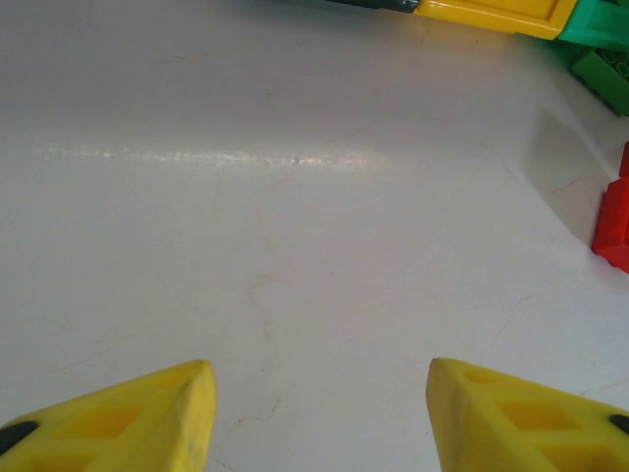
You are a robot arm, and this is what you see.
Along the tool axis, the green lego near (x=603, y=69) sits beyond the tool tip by 26.4 cm.
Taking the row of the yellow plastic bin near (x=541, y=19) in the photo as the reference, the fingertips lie below it.
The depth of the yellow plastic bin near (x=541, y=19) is 27.4 cm.
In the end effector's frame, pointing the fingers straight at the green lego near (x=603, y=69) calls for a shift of 22.7 cm to the right and 5.9 cm up.
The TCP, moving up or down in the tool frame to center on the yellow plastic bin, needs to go 9.3 cm up.
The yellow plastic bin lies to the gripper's right.
